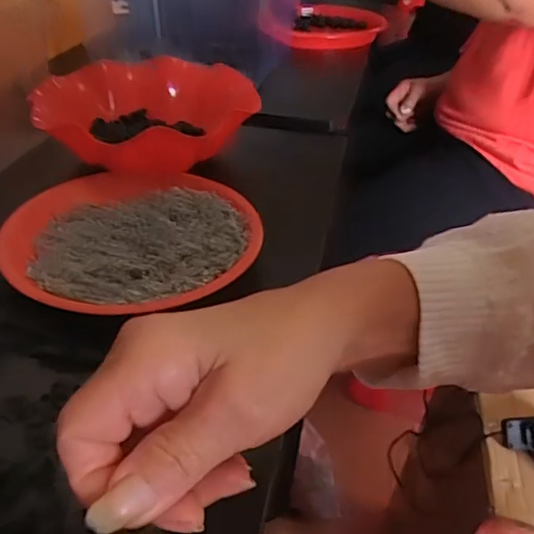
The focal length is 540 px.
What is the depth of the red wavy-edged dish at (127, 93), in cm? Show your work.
Endpoints: (30, 107), (261, 107)
Physical size ≈ 24.4 cm
Apparent size = 261 - 30 = 231 px
Distance = focal length × physical size / apparent size = 540 × 24.4 / 231 = 57.0 cm
